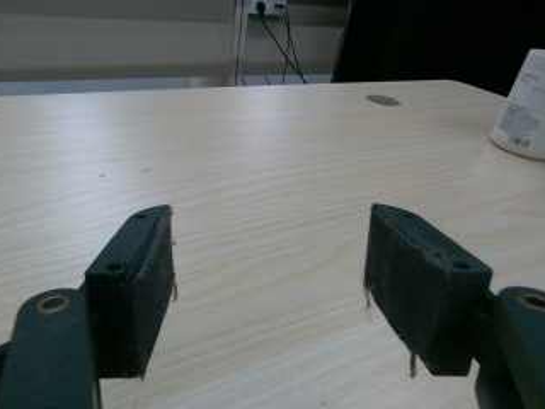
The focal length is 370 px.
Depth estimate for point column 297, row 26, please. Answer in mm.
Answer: 1631 millimeters from the camera.
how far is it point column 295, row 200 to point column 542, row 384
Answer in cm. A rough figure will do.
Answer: approx 23 centimeters
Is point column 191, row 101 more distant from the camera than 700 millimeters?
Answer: no
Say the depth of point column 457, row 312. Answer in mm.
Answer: I'd estimate 74 millimeters.
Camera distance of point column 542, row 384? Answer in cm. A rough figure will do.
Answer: Its depth is about 5 centimeters.
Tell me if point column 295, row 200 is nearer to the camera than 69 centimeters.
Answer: yes
